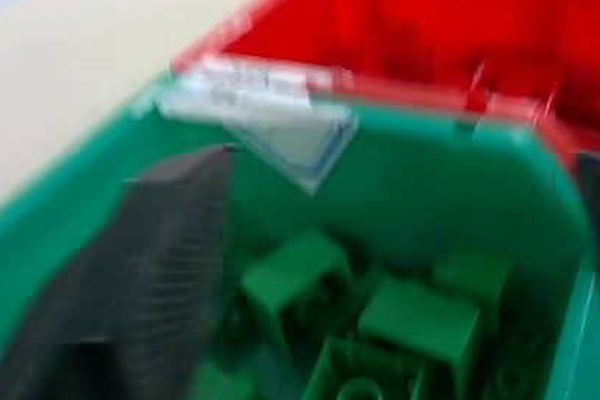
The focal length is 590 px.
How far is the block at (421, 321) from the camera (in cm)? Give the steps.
Physical size ≈ 3.8 cm
Edges: (378, 288), (474, 362)
Size in pixels = √((474 - 378)² + (362 - 288)²) = 121 px
Distance from the camera = focal length · physical size / size in pixels = 590 · 3.8 / 121 = 18.5 cm
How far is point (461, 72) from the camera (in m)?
0.29
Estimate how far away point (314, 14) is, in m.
0.31
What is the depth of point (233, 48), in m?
0.26
